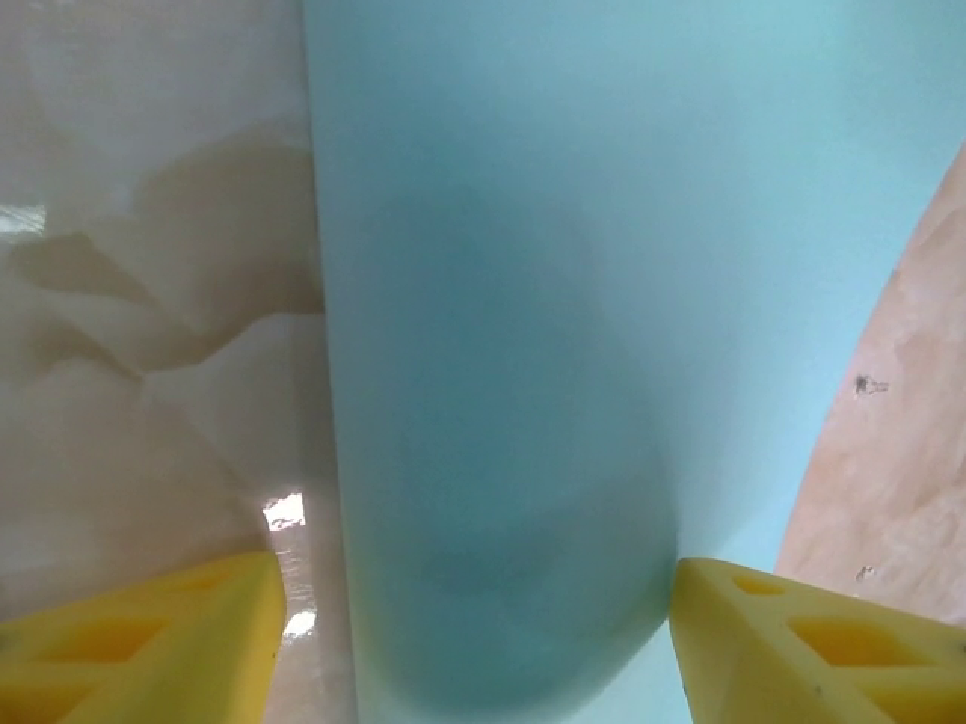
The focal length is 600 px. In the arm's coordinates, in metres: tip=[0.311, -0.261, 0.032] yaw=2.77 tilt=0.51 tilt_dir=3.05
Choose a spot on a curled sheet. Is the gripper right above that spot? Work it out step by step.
Curled sheet: pixel (604, 227)
Going straight down, the gripper lands at: (437, 534)
Error right in the picture ~ 0.031 m
Error up in the picture ~ 0.053 m
Picture right, in the arm's axes = (cos(yaw), sin(yaw)) = (cos(2.77), sin(2.77)) = (-0.932, 0.363)
Picture up, in the arm's axes = (-sin(yaw), cos(yaw)) = (-0.363, -0.932)
Move = error right * picture right + error up * picture up = 0.031 * (-0.932, 0.363) + 0.053 * (-0.363, -0.932) = (-0.048, -0.038) m
Target = tip + move = (0.311, -0.261) + (-0.048, -0.038) = (0.263, -0.299) m
Length of the move = sqrt((-0.048)**2 + (-0.038)**2) = 0.061 m
Lined up (within 0.02 m)? 0.061 >= 0.02, so no
